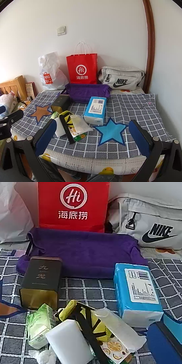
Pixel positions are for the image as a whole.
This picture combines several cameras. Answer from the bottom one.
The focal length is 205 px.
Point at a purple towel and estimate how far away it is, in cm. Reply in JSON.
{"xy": [85, 249], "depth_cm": 65.2}
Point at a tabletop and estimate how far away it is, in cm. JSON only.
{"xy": [181, 280], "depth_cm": 55.0}
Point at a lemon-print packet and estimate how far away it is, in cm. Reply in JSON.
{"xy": [119, 353], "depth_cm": 32.2}
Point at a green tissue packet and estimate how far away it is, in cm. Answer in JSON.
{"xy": [38, 326], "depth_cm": 34.9}
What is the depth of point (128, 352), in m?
0.327
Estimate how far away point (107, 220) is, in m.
0.710
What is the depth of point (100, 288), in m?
0.506
